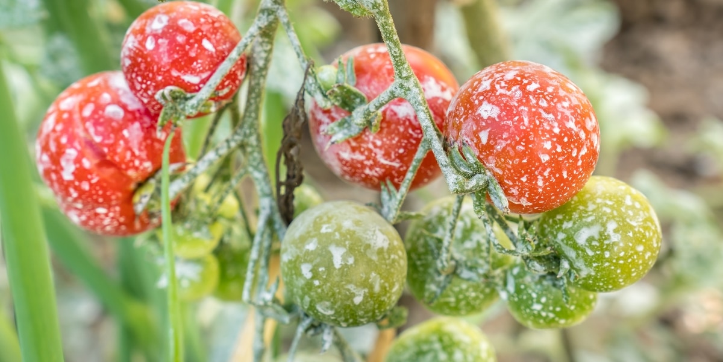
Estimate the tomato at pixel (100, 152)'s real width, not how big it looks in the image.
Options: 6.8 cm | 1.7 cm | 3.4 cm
3.4 cm
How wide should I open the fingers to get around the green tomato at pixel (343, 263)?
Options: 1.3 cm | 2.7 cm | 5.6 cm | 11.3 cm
2.7 cm
